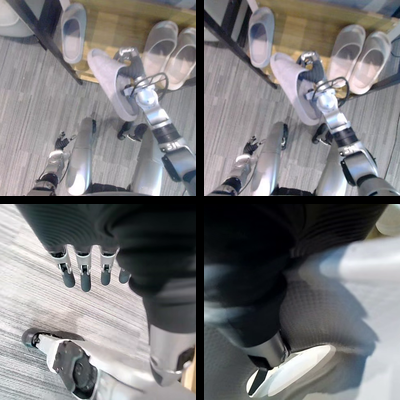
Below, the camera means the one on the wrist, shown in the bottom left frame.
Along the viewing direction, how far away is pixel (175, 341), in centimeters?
Around 6.2cm
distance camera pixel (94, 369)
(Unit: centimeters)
Around 14.0cm
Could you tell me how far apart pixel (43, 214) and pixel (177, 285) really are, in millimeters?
Around 70mm
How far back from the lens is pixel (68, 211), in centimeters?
Around 5.9cm
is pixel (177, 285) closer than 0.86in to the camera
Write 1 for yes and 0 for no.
0
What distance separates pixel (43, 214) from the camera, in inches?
Around 2.4in
